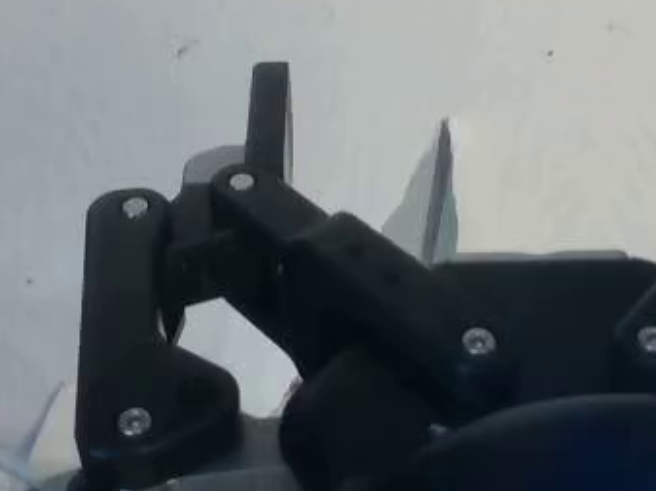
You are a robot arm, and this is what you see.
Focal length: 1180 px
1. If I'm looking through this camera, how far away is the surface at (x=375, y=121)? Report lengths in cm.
~68 centimetres
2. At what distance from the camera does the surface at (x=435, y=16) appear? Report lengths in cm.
~63 centimetres
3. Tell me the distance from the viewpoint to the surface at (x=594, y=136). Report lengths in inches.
~27 inches
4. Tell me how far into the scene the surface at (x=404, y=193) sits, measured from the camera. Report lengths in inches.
~28 inches
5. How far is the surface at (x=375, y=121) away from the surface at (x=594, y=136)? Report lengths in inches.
~5 inches
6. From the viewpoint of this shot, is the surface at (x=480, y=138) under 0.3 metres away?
no
